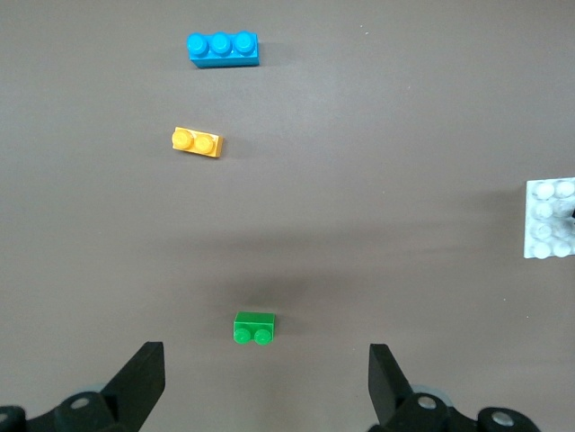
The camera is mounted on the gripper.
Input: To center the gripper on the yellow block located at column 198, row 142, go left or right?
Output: left
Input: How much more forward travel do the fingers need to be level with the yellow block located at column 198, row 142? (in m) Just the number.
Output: 0.335
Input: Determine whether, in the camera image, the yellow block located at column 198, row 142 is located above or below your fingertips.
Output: above
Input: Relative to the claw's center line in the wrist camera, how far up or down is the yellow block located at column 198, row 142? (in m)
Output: up by 0.141
